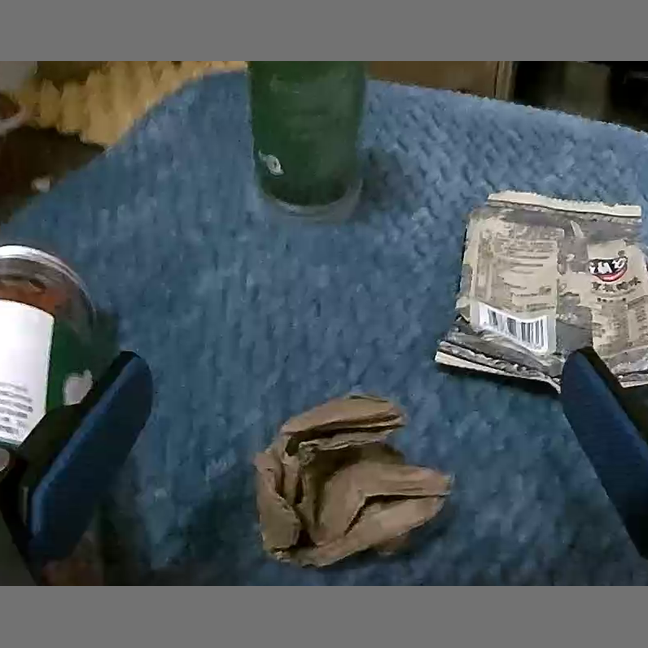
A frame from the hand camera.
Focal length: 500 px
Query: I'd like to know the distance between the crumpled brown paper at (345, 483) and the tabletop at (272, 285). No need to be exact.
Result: Roughly 12 centimetres
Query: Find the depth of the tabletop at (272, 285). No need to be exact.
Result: Roughly 22 centimetres
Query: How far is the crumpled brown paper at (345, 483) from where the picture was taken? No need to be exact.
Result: Roughly 12 centimetres
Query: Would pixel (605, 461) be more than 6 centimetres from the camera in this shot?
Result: Yes
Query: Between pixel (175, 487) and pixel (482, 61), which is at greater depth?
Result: Pixel (482, 61)
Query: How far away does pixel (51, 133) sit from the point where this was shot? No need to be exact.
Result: Roughly 52 centimetres
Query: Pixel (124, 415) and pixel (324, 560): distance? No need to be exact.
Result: Roughly 7 centimetres
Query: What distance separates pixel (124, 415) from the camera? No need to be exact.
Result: Roughly 10 centimetres
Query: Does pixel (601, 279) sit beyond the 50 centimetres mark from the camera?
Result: No
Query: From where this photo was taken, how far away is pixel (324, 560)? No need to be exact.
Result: Roughly 13 centimetres
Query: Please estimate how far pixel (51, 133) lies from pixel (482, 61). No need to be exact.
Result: Roughly 54 centimetres
